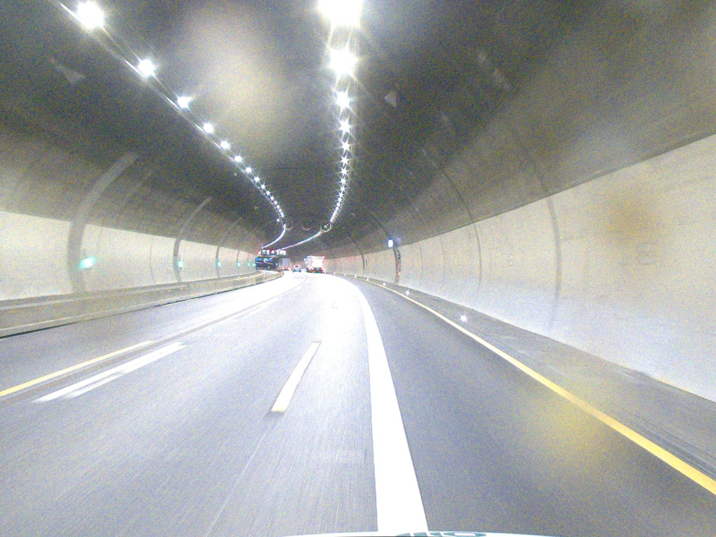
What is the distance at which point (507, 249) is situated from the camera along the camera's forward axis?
840 inches

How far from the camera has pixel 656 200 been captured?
34.0 feet

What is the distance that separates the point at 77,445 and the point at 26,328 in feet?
33.9

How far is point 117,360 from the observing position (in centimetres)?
1175

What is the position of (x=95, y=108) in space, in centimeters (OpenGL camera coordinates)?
(-910, 530, -2556)

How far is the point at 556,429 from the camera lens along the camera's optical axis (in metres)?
6.79

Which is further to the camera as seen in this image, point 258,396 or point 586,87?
point 586,87

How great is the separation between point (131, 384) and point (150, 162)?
89.2ft

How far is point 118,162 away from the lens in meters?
31.8

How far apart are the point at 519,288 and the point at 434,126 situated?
18.5ft

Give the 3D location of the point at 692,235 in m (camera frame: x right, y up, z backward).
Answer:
(4.43, 0.42, -9.38)

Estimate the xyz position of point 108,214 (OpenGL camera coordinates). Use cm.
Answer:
(-1207, 249, -3568)

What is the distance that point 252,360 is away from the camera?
1172 centimetres

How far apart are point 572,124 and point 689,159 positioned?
3.57m

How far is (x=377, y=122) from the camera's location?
27841 millimetres

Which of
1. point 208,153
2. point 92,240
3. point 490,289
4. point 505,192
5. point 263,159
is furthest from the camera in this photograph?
point 263,159

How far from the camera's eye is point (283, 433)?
6.69m

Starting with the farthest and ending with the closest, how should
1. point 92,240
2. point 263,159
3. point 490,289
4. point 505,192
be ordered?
point 263,159, point 92,240, point 490,289, point 505,192

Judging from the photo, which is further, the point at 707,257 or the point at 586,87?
the point at 586,87

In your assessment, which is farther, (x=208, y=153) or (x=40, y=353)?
(x=208, y=153)

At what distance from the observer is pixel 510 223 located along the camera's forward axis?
66.0 ft

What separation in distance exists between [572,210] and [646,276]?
376cm

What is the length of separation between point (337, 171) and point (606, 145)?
38.2 metres
